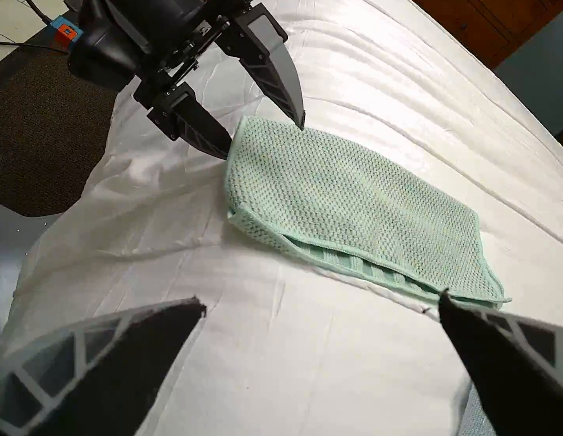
Camera-to-surface at <488, 28> range? That's 159.1 centimetres.
Is the surface at <162, 19> or the surface at <169, 339> the nearer one? Should be the surface at <169, 339>.
How far from the camera would you say the surface at <108, 411> is? Close to 7.8 centimetres.
Estimate how far from the lens the surface at <486, 339> is. The camera is 8.3 centimetres from the surface at <486, 339>.
Which object, the surface at <389, 412> or the surface at <433, 229>, has more distance to the camera? The surface at <433, 229>, I'd say.
